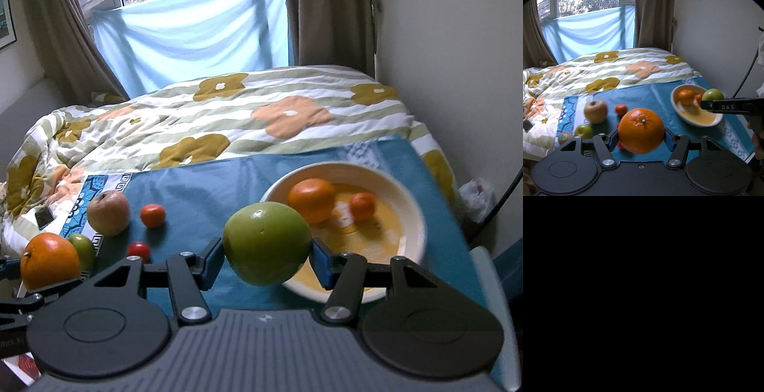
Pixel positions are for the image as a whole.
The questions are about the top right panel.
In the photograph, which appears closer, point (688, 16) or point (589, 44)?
point (688, 16)

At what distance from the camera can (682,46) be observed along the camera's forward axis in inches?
47.58

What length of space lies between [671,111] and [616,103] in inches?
7.39

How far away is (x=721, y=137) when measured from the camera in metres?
0.286

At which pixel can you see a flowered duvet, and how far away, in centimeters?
(613, 67), 92.1 centimeters

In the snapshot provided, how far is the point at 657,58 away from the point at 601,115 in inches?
37.60

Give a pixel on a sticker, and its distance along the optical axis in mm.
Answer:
(565,137), 235 mm

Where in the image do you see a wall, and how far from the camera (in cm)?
[719, 45], 71.7 cm

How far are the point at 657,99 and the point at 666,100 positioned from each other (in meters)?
0.031

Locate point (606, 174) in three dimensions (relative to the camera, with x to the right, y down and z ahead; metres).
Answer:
(-0.019, 0.039, 0.051)

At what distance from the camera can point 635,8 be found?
1021 mm

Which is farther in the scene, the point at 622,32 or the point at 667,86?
the point at 622,32

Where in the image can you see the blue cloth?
(643, 93)

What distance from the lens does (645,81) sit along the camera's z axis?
2.669 ft

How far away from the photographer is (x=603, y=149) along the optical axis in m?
0.077

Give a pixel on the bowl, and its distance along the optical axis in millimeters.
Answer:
(673, 99), 362 millimeters

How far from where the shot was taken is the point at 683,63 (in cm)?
97.3

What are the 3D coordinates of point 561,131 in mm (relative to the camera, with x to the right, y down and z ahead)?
(-253, 86, 280)

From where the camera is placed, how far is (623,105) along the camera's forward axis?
13.13 inches

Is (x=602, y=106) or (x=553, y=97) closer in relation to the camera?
(x=602, y=106)

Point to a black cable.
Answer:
[748,72]

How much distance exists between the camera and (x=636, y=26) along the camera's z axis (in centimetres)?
121.9

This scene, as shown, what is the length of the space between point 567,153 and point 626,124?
69 millimetres
